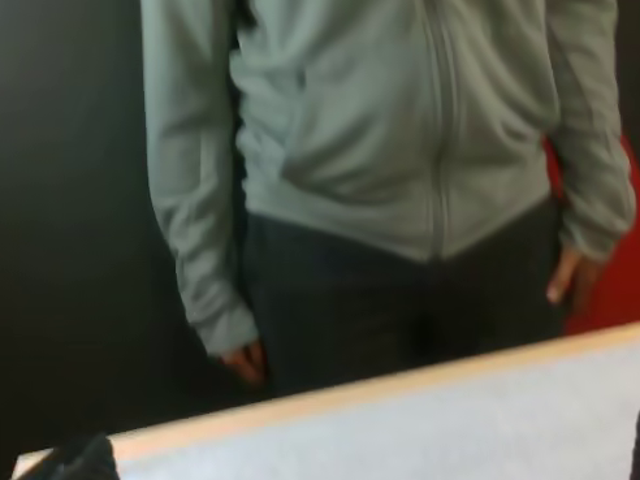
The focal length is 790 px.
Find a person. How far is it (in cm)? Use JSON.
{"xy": [392, 116], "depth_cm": 76.3}
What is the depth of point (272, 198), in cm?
87.8
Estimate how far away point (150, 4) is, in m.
0.790
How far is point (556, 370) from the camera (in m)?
0.731
